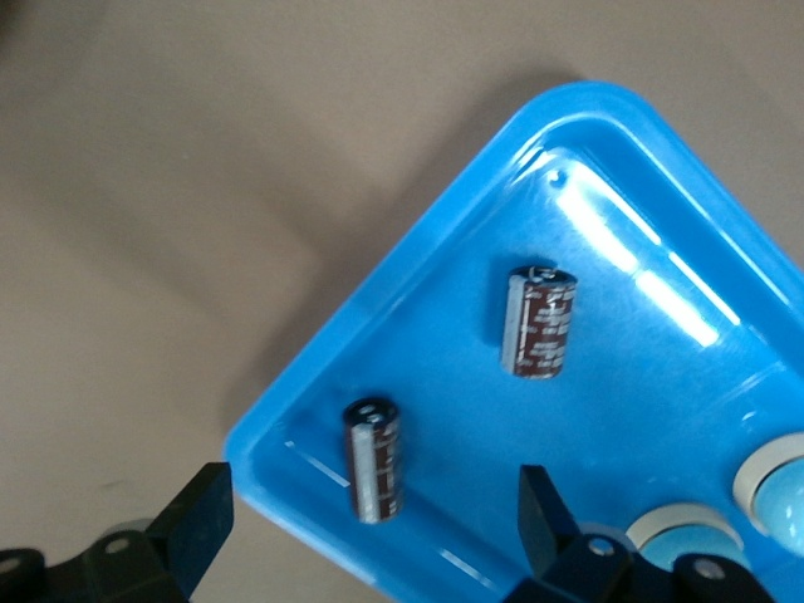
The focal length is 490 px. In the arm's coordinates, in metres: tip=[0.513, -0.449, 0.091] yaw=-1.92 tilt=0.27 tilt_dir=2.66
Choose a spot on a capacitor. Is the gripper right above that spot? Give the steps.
Capacitor: pixel (372, 417)
Where the gripper would land: (392, 363)
Offset right in the picture ≈ -0.009 m
Offset up in the picture ≈ -0.021 m
Picture right, in the arm's axes = (cos(yaw), sin(yaw)) = (cos(-1.92), sin(-1.92)) = (-0.342, -0.940)
Picture up, in the arm's axes = (-sin(yaw), cos(yaw)) = (0.940, -0.342)
Move = offset right × picture right + offset up × picture up = -0.009 × (-0.342, -0.940) + (-0.021) × (0.940, -0.342) = (-0.017, 0.016) m
Target = tip + move = (0.513, -0.449) + (-0.017, 0.016) = (0.496, -0.433) m
Distance to move = √((-0.017)² + 0.016²) = 0.023 m
Lined up (within 0.02 m)? 0.023 ≥ 0.02, so no
